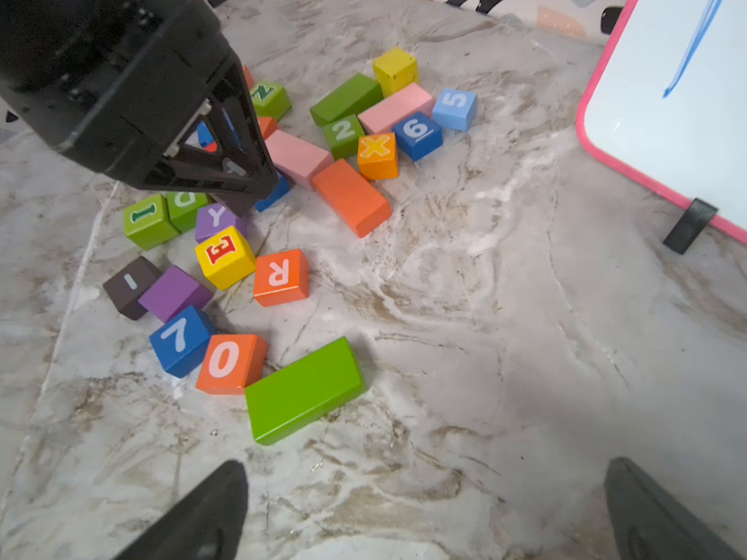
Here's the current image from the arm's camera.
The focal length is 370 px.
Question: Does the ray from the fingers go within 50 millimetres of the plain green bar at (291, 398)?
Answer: no

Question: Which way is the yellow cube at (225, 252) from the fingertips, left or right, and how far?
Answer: left 137 millimetres

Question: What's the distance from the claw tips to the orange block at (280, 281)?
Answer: around 173 millimetres

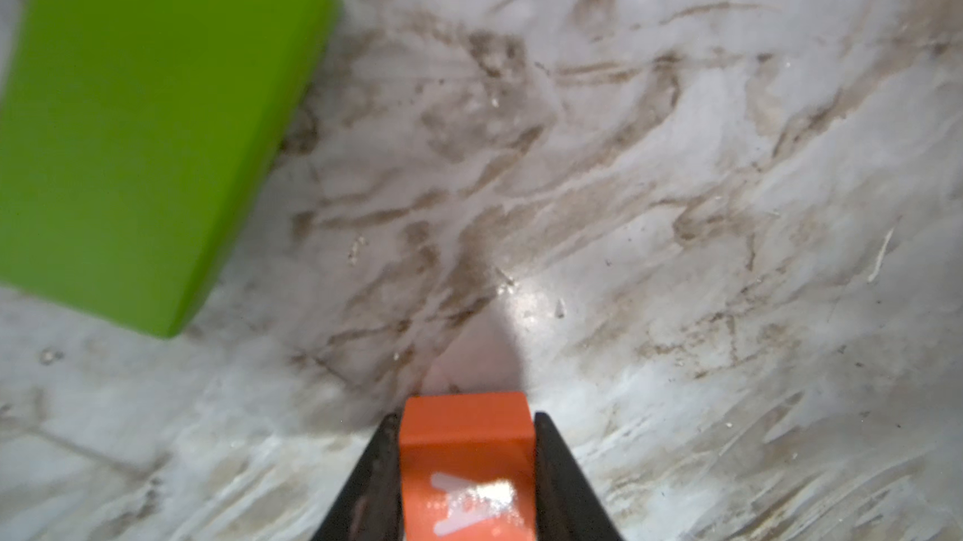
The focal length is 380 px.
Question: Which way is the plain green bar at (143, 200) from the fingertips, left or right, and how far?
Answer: left 48 millimetres

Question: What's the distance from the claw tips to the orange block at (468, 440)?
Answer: around 17 millimetres

